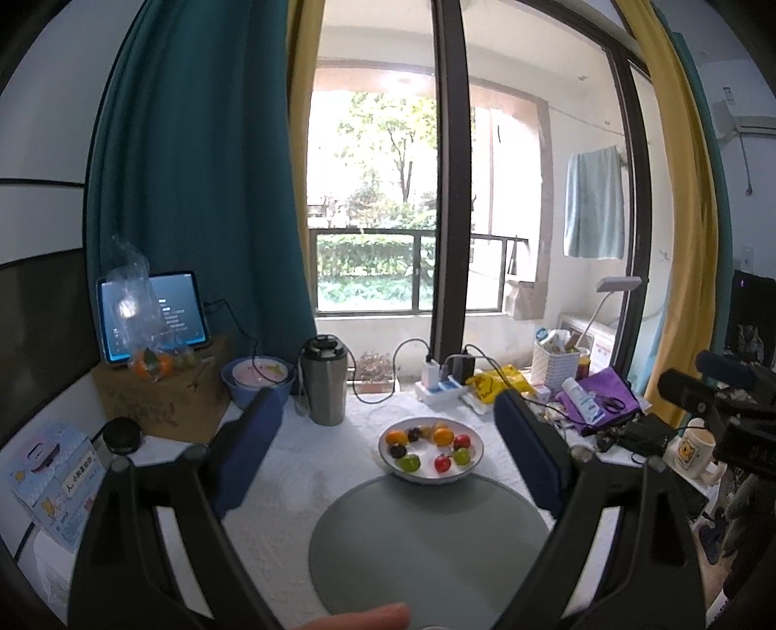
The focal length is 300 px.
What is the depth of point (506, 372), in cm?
65.0
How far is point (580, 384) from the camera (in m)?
0.580
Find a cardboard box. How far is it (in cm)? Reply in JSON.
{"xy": [159, 402], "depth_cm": 39.4}
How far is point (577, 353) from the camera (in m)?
0.594
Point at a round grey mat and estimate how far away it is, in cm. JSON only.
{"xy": [427, 543], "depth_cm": 29.2}
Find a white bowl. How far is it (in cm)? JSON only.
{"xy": [431, 478], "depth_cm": 40.9}
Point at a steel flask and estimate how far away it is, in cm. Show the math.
Position in the image: (326, 383)
Edges: (300, 379), (346, 381)
Size in the image = sqrt((346 - 300)^2 + (381 - 379)^2) = 46 px
True size ≈ 8.7 cm
Depth = focal length * true size / size in the image = 300 * 8.7 / 46 = 56.7 cm
